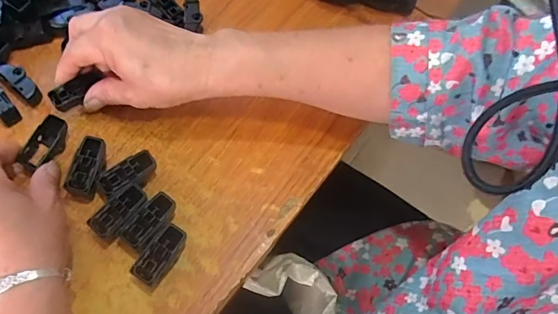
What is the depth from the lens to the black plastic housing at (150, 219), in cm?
34.8
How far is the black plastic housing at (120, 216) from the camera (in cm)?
35.0
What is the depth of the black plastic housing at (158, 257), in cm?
33.9
